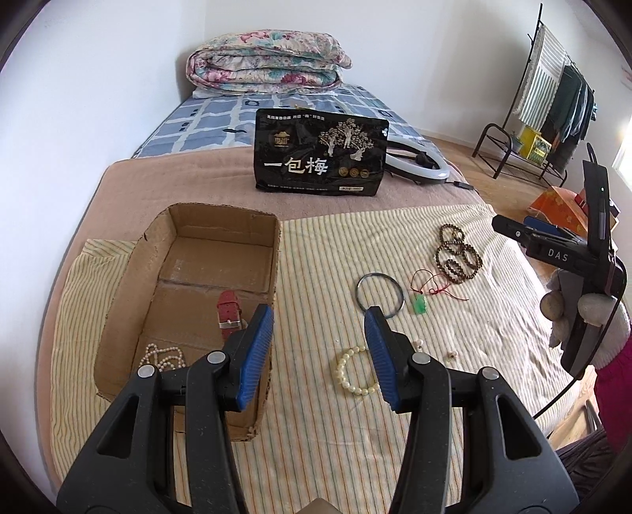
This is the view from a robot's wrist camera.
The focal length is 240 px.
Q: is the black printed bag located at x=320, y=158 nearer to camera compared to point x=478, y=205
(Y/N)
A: Y
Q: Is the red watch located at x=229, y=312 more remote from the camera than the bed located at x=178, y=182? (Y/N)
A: N
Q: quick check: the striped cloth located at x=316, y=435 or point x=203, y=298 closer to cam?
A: the striped cloth located at x=316, y=435
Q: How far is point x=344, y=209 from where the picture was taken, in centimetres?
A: 43.0 centimetres
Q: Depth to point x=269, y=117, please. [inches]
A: 14.3 inches
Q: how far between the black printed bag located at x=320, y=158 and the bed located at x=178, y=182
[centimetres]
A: 29.1 centimetres
